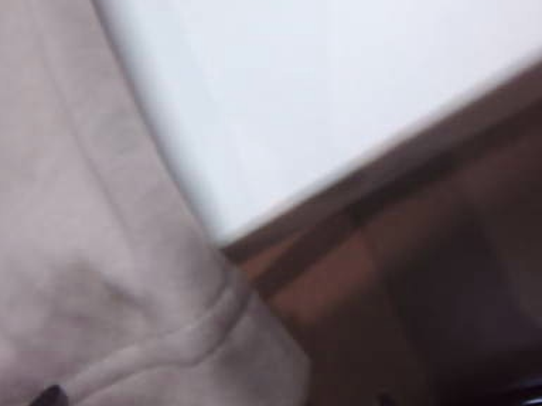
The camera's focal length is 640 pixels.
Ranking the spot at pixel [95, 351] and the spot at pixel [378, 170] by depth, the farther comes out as the spot at pixel [95, 351].
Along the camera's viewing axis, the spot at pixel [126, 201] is 12.0cm out.
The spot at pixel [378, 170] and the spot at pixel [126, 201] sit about 4.9cm from each other.
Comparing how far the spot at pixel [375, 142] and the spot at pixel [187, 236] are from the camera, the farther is the spot at pixel [187, 236].
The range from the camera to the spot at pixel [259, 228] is 10.6cm.
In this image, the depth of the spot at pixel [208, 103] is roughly 10.6cm.
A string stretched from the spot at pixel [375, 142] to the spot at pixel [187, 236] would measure 3.9cm.
